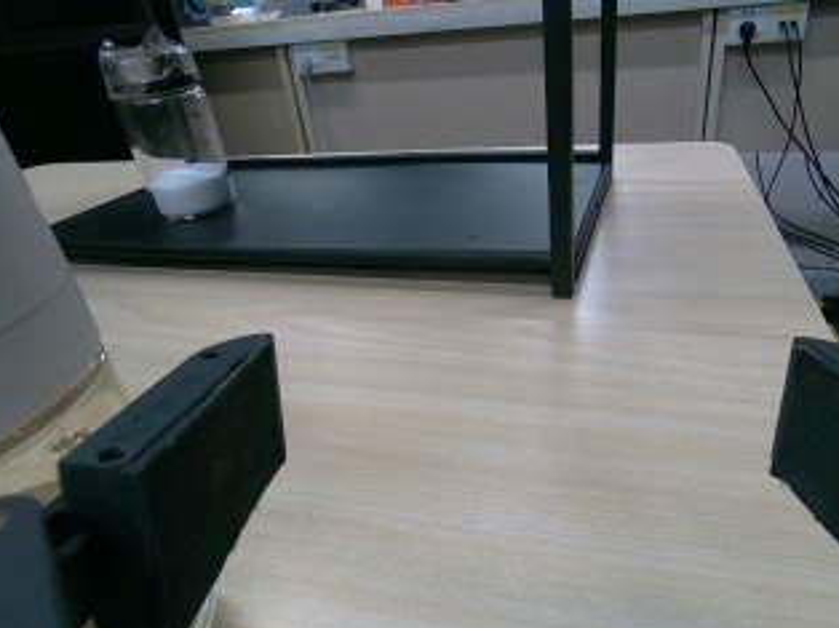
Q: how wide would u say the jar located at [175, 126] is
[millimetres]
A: 59 millimetres
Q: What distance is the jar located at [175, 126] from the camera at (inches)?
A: 15.3 inches
